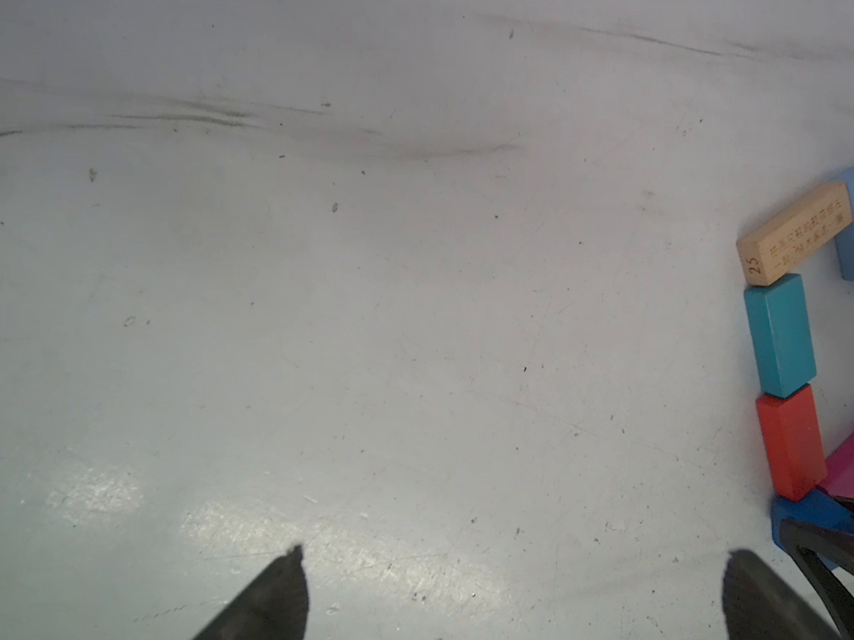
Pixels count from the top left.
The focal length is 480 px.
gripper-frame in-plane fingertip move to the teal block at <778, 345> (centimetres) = 16 right and 6 down
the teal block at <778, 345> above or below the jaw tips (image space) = above
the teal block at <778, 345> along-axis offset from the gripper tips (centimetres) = 16
